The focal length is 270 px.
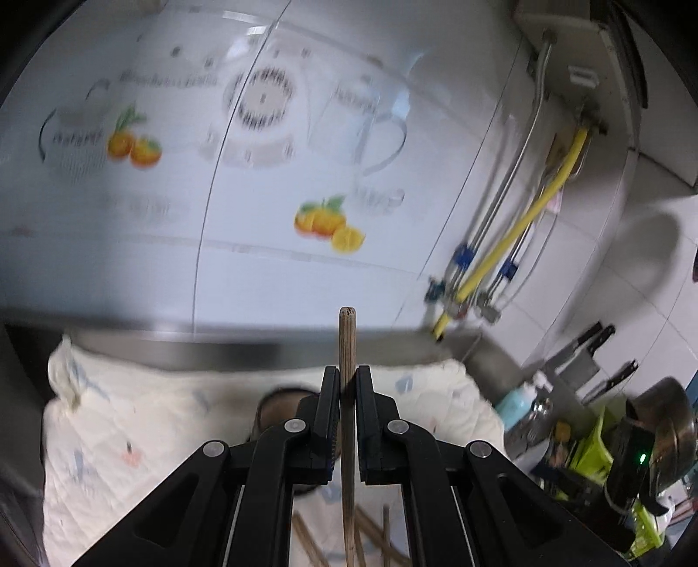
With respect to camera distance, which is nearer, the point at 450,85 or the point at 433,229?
the point at 450,85

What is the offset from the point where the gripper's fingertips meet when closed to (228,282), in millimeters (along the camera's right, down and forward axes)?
(-144, -59, 166)

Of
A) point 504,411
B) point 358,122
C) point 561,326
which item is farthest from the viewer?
point 561,326

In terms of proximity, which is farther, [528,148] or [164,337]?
[528,148]

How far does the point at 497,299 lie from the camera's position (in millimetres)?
608

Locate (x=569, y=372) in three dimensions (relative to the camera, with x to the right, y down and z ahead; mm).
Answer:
(668, 210, 596)

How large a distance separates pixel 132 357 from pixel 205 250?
0.17 meters

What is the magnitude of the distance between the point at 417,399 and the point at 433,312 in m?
0.18

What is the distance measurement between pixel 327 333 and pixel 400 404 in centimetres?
20.5

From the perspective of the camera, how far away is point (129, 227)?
0.20 metres

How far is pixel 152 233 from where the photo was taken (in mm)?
219

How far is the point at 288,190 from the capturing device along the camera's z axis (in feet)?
0.87

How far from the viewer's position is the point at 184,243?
0.800 feet

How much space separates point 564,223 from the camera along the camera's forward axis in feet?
1.44

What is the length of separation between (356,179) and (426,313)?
0.31m

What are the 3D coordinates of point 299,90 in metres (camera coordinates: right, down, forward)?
(-0.050, -0.209, 0.200)

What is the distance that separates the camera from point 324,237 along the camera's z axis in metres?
0.32

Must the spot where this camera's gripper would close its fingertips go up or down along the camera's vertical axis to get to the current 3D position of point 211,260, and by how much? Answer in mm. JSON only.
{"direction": "up", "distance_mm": 83}

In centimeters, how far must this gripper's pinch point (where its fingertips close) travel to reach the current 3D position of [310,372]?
29.2

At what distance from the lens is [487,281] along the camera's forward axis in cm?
50.1

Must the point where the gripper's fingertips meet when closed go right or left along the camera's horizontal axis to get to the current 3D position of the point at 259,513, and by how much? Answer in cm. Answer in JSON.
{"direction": "left", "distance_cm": 2.1}

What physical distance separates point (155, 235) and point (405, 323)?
0.43 m

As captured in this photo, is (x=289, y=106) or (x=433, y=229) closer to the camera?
(x=289, y=106)

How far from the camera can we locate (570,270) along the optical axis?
17.57 inches

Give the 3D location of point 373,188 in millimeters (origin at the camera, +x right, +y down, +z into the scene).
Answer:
(28, -140, 305)

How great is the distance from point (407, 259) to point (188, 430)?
0.40m

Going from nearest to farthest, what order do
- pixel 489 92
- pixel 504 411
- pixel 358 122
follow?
pixel 358 122
pixel 489 92
pixel 504 411
